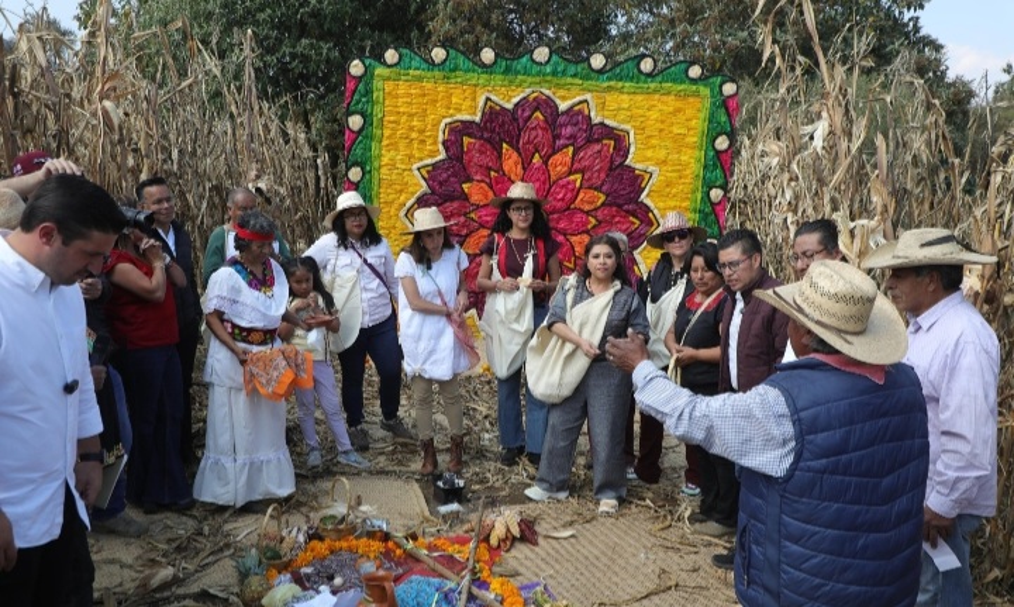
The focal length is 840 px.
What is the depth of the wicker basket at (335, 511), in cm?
421.1
